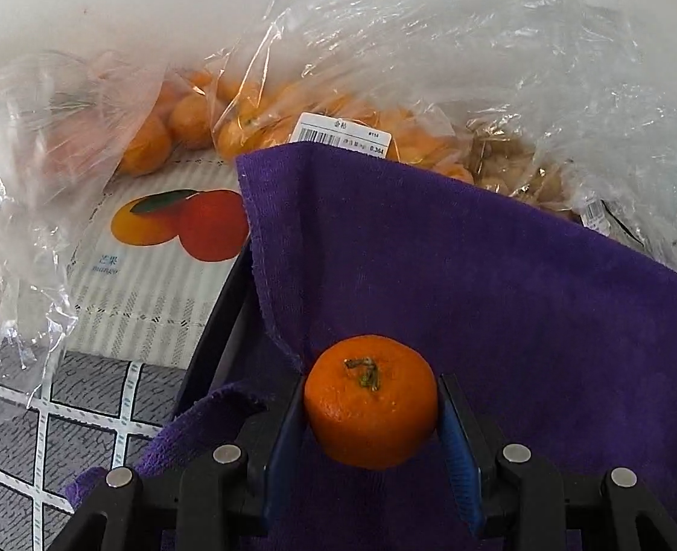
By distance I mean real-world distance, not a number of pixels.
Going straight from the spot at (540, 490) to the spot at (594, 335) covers 16.2cm.
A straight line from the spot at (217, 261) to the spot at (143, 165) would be 9.3cm long.
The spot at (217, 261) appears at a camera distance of 18.2cm.
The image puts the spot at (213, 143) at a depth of 22.2cm.
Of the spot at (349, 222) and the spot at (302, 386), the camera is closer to the spot at (302, 386).
